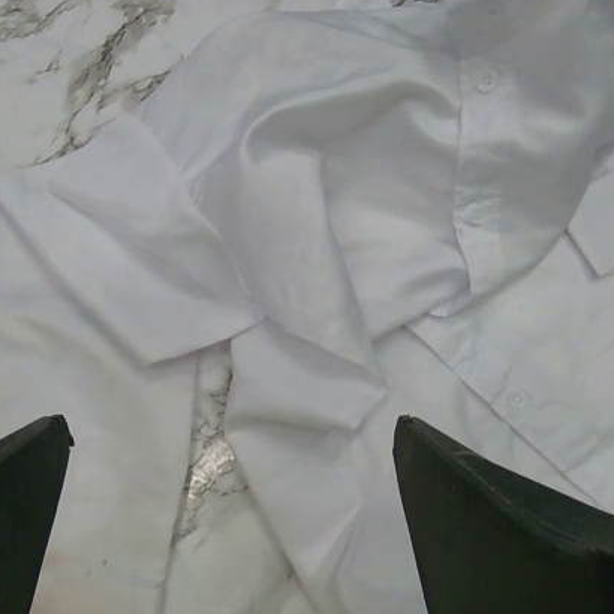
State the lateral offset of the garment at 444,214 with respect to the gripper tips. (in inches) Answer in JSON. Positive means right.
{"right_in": 4.8}
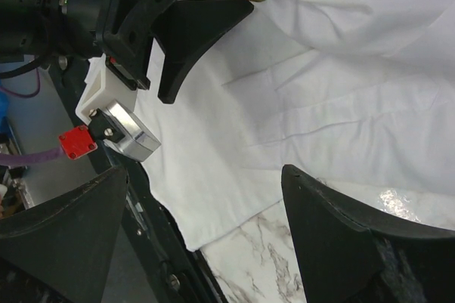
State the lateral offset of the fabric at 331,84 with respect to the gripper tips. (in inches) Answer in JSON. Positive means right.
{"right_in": 4.2}
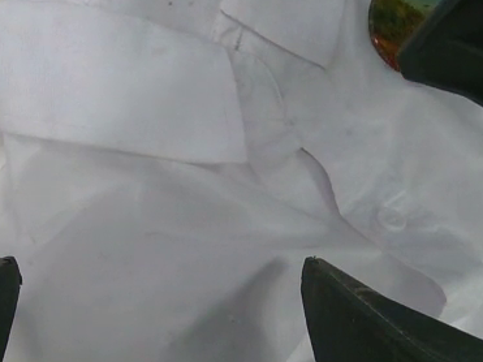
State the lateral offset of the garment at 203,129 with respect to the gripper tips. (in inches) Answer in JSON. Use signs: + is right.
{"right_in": 0.6}
